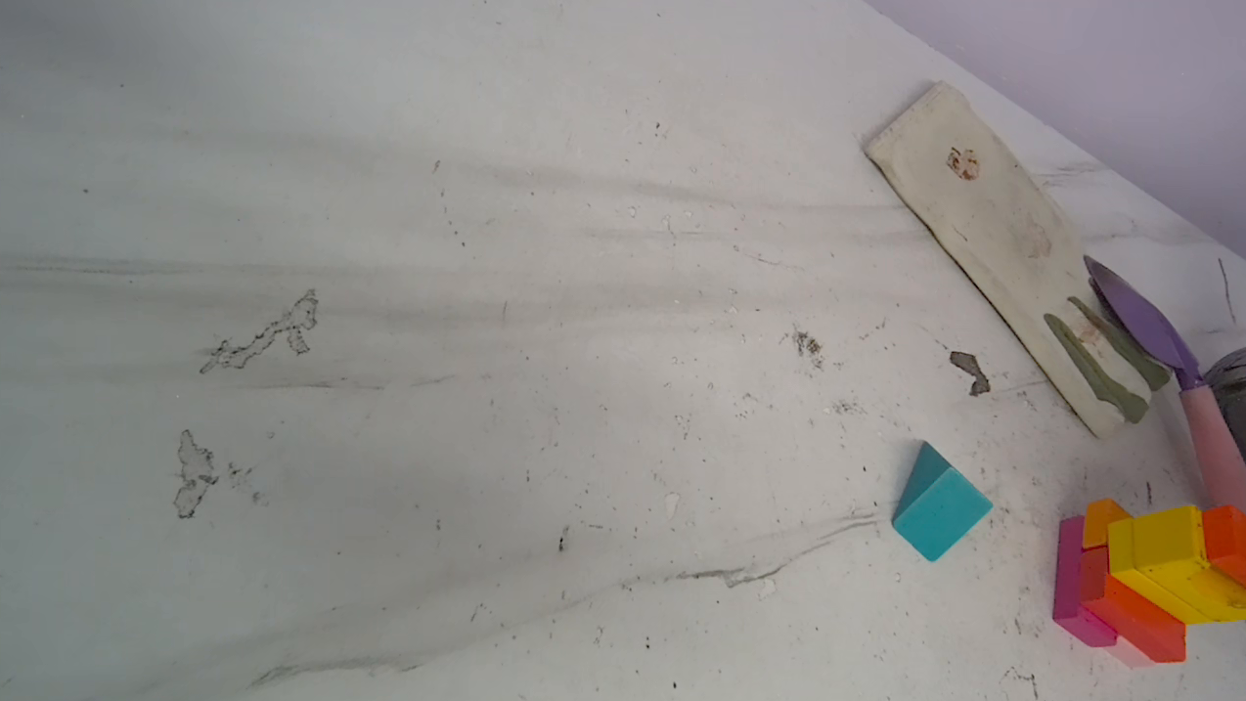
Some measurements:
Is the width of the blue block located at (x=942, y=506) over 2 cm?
yes

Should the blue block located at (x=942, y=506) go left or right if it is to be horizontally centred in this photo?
left

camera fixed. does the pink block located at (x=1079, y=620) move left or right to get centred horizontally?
left

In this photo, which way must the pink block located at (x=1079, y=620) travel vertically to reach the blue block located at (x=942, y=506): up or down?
up

